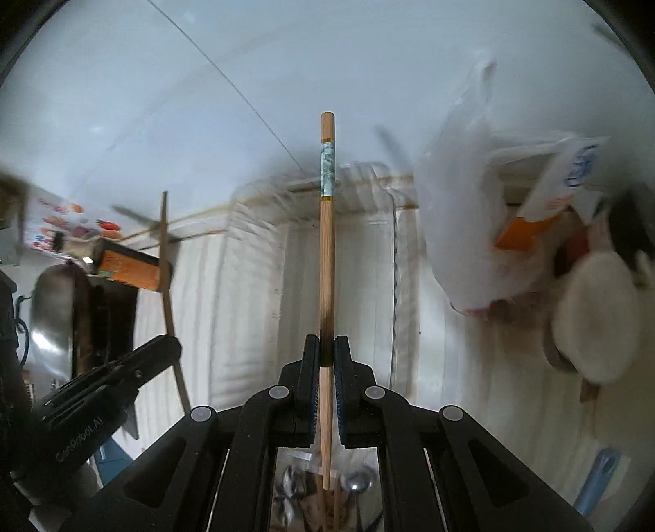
**Question:** Where along the depth axis is point (356,136), counting from the camera?
(A) 0.178 metres
(B) 0.267 metres
**Answer:** (A) 0.178 metres

**Question:** Where along the depth axis is point (131,363), counting from the camera?
(A) 0.161 metres
(B) 0.114 metres
**Answer:** (B) 0.114 metres

**Question:** Where along the depth axis is point (222,291), counting from the camera?
(A) 0.206 metres
(B) 0.532 metres
(C) 0.331 metres
(D) 0.128 metres
**Answer:** (C) 0.331 metres

